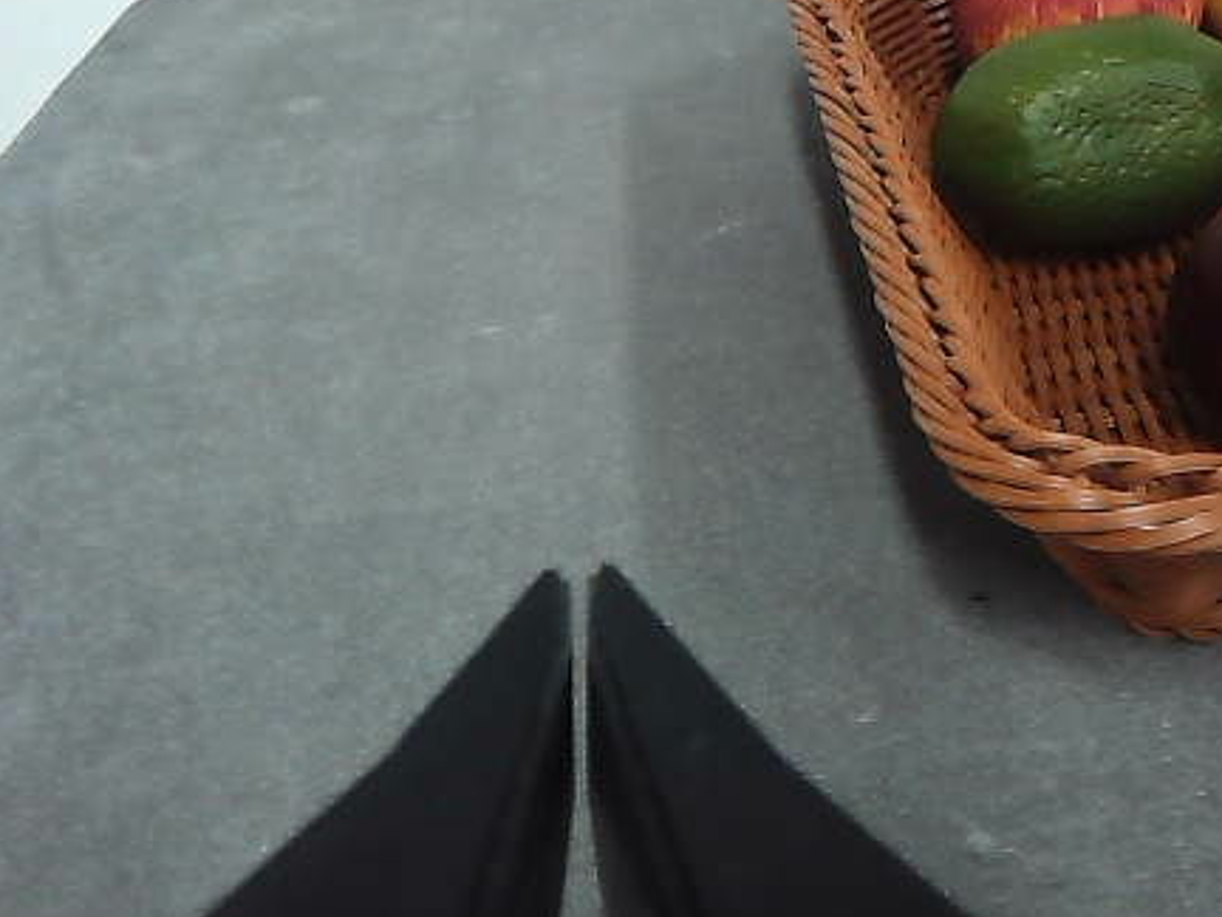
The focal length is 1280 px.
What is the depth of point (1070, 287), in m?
0.32
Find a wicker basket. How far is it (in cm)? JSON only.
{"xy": [1155, 525], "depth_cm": 19.5}
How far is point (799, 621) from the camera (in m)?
0.27
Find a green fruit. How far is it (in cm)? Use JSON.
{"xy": [1098, 134], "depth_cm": 30.6}
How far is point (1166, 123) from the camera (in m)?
0.31
